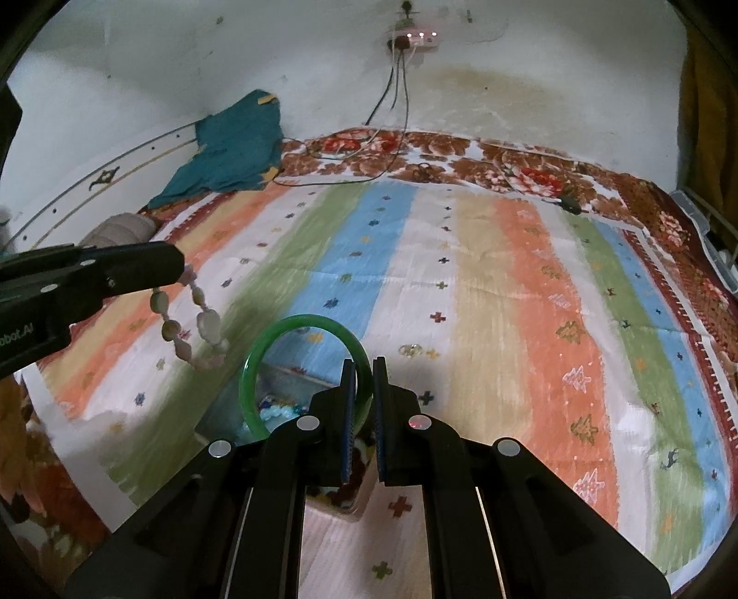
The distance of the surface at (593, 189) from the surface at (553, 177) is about 15 cm.
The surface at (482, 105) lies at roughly 74 cm from the camera.
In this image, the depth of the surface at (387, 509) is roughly 19 cm.
